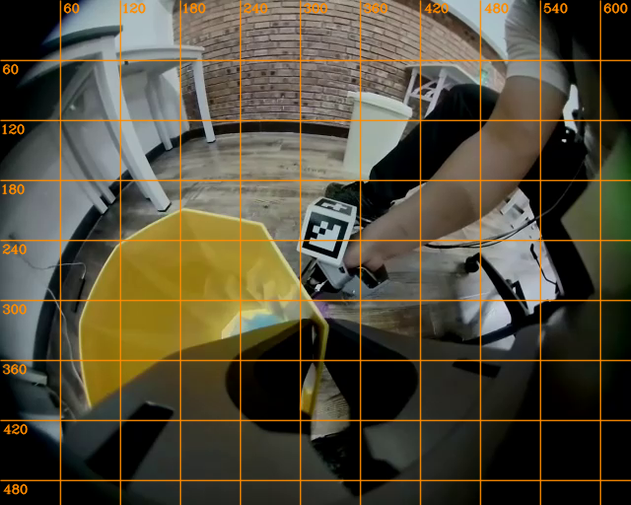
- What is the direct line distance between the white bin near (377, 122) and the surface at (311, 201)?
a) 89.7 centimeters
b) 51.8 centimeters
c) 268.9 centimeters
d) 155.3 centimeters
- b)
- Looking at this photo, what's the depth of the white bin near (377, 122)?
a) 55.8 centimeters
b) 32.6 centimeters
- a)
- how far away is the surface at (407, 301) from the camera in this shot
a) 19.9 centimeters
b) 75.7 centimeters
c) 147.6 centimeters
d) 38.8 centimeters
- d)
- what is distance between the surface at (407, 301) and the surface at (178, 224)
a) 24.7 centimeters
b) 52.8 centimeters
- b)
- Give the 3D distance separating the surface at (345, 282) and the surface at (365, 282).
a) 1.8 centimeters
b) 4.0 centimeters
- b)
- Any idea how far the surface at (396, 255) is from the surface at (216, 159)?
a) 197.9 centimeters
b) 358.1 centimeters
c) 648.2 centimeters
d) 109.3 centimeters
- d)
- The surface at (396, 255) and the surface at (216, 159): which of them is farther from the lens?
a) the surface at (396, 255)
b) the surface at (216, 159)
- b)
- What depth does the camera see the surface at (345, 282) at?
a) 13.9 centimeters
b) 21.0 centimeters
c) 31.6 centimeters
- b)
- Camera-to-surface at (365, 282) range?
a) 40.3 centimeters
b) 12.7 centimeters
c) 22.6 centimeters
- c)
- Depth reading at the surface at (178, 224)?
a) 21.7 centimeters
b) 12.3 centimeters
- b)
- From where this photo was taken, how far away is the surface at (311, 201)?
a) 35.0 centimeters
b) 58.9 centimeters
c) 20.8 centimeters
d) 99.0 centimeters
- b)
